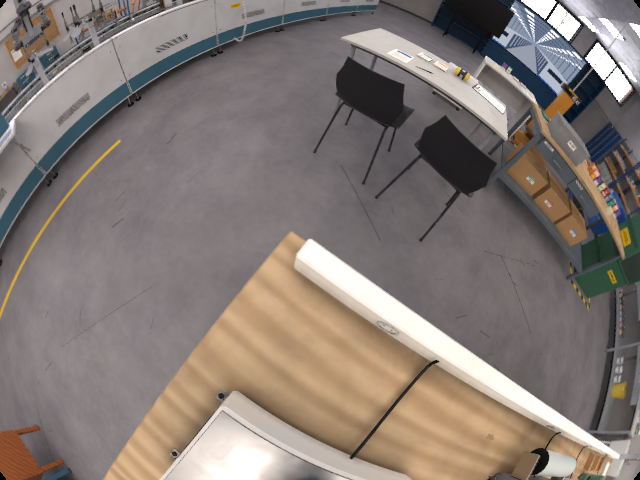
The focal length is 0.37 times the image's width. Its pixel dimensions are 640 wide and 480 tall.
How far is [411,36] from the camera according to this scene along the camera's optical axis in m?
3.577

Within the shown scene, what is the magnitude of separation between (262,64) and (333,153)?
1.576 meters

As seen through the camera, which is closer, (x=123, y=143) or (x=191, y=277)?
(x=191, y=277)

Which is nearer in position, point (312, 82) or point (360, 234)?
point (360, 234)

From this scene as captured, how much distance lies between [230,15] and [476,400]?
363.4 cm

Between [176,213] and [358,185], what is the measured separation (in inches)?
49.27

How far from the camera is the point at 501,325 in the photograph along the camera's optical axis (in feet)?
4.605

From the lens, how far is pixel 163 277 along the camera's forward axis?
3.875ft

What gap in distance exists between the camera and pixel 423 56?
1299 millimetres

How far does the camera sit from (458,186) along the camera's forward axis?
1.114 metres

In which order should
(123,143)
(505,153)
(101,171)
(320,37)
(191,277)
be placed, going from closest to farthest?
1. (191,277)
2. (101,171)
3. (123,143)
4. (505,153)
5. (320,37)

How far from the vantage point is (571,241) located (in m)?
1.565

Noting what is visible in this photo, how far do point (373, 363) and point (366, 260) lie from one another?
105.7 centimetres

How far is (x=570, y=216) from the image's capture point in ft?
4.729

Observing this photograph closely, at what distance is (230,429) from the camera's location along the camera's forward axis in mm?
224

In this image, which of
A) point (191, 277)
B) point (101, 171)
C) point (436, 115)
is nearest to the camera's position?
point (191, 277)

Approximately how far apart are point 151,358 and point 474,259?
90.16 inches

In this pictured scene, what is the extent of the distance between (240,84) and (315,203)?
1562mm

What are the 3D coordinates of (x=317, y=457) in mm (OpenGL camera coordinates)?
(-4, -311, -240)

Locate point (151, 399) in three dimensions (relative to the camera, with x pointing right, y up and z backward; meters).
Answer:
(-0.959, -0.908, -0.896)

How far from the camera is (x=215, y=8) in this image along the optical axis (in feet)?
5.091

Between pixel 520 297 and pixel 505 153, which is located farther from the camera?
pixel 505 153

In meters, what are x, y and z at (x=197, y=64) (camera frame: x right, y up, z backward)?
(-1.459, 2.090, -2.026)
